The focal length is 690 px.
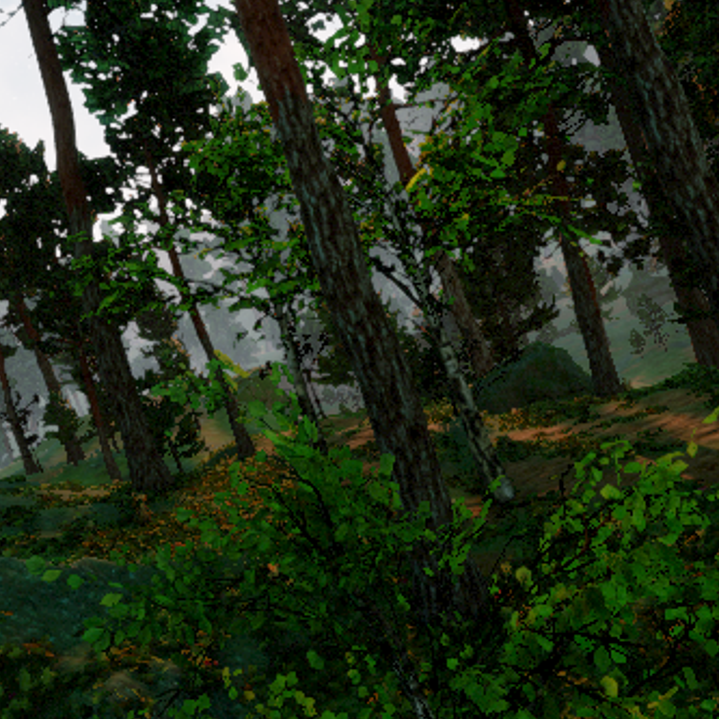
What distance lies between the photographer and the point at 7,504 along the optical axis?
19316mm

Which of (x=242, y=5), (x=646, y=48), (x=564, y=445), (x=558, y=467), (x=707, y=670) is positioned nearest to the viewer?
(x=707, y=670)

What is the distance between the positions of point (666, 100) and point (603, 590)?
10692 millimetres

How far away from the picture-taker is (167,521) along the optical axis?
57.4 ft

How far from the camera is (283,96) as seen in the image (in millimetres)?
10949

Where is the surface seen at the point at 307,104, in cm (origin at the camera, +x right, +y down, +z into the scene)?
(-87, -420, 1106)

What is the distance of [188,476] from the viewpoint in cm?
2322

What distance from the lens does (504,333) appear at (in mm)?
57798

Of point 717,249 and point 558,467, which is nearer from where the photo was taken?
point 717,249

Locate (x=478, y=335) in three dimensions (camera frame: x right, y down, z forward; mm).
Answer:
(8338, -1842, 49914)

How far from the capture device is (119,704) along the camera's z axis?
949 centimetres

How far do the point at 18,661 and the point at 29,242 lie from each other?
3417 cm

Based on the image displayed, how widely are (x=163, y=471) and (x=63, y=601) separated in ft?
33.3

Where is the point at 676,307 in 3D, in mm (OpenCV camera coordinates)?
(15132, -2600, 34015)

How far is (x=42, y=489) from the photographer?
22033 millimetres

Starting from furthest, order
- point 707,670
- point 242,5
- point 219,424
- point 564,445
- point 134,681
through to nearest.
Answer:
point 219,424
point 564,445
point 242,5
point 134,681
point 707,670

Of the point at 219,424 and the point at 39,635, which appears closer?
the point at 39,635

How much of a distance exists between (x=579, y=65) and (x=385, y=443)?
40166mm

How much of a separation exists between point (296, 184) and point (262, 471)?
43.8 ft

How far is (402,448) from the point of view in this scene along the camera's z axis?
37.0 ft

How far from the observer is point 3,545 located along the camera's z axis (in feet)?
51.1

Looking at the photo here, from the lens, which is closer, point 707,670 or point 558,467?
point 707,670

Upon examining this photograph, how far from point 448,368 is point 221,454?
2245 cm
